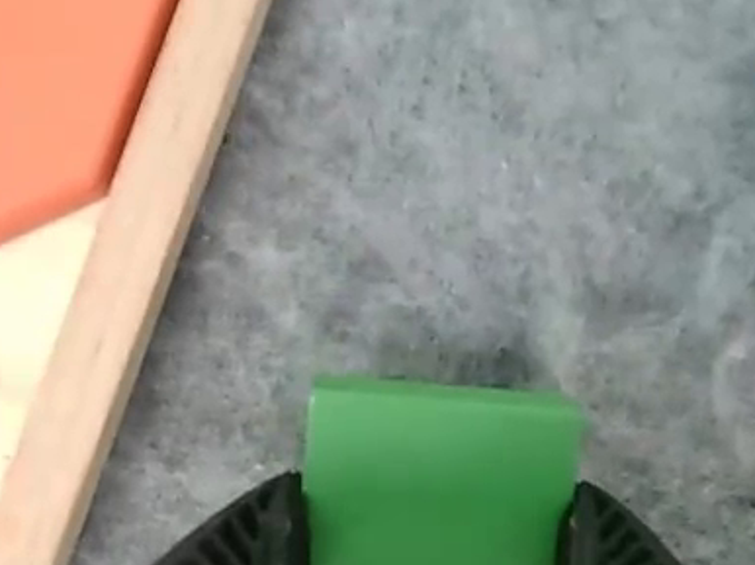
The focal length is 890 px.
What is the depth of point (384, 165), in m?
0.142
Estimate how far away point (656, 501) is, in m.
0.145
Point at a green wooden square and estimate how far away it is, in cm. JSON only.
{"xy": [439, 526], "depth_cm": 12.2}
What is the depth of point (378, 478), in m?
0.121
